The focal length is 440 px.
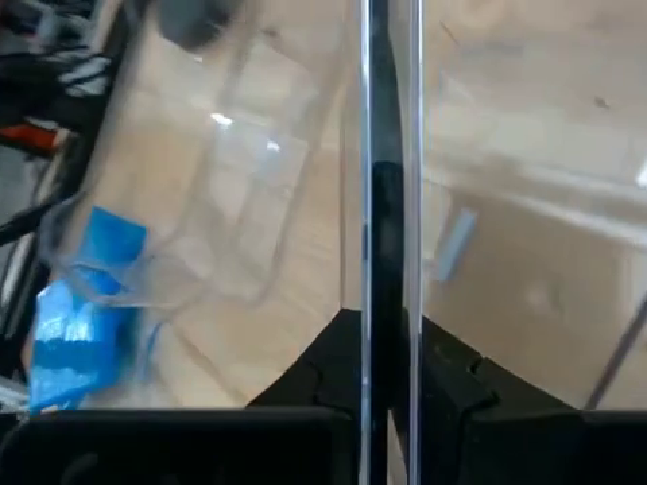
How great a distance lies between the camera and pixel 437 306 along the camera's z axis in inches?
9.06

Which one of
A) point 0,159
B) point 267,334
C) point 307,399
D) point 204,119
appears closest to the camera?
point 307,399

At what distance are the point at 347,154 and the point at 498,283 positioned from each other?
0.448 feet

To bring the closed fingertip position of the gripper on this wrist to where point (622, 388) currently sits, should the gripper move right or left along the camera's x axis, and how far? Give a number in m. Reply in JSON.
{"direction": "right", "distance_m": 0.107}

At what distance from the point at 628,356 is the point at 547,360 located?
0.031m

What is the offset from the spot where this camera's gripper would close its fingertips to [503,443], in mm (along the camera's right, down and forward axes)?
(7, 3, -61)

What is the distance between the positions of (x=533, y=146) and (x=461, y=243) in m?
0.059

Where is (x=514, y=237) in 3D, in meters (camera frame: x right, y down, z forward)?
(0.094, -0.002, 0.211)

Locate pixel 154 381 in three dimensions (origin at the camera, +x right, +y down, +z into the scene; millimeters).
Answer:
(-153, 126, 395)

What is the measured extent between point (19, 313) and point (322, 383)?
72.1cm

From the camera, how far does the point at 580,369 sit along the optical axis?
181mm

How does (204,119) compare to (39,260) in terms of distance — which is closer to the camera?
(204,119)

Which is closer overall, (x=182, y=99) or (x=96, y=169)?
(x=182, y=99)

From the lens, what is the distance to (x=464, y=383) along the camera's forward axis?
0.065 m

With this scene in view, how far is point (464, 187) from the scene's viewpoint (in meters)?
0.234

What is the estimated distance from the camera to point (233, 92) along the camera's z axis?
16.03 inches

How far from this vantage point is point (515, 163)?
21.8cm

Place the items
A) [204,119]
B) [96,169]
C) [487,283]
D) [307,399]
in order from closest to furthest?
1. [307,399]
2. [487,283]
3. [204,119]
4. [96,169]

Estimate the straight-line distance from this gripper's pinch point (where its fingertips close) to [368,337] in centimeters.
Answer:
2.4

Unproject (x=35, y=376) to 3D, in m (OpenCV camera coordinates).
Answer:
(-0.299, 0.139, 0.454)

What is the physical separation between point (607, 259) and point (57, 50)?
675mm

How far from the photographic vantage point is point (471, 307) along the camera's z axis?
8.57 inches

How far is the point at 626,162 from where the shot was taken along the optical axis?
7.28 inches

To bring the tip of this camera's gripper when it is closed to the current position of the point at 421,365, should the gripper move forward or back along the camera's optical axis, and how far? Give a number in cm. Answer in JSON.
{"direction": "back", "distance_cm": 3.3}

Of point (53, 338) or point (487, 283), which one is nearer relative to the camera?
point (487, 283)

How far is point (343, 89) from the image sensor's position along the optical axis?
0.313 metres

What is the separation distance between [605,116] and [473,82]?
0.241 feet
